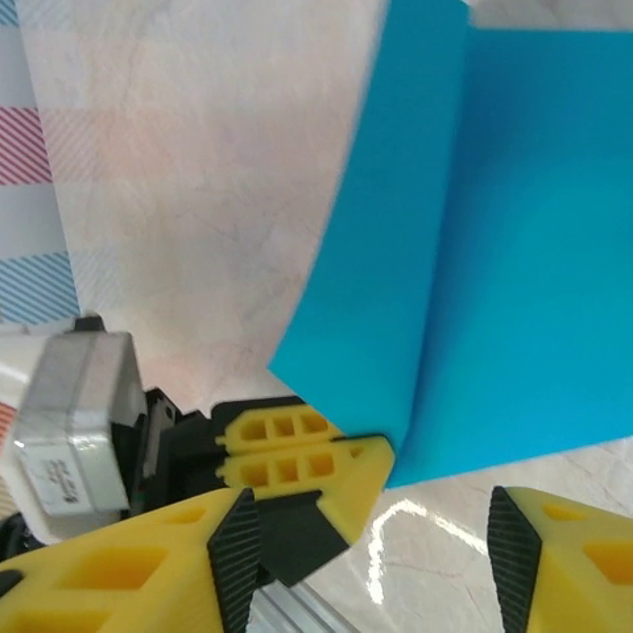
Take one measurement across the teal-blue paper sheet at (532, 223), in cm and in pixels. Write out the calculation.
Physical size ~ 15.2 cm
Endpoints: (450, 474), (596, 33)
Size in pixels = sqrt((596 - 450)**2 + (474 - 33)**2) = 465 px
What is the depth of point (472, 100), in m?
0.162
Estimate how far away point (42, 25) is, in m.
0.490
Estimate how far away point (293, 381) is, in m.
0.176
